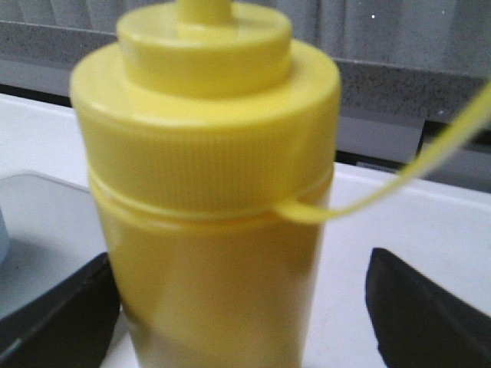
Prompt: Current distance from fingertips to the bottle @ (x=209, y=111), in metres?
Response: ~0.068 m

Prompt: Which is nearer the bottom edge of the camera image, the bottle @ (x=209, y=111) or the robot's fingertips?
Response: the robot's fingertips

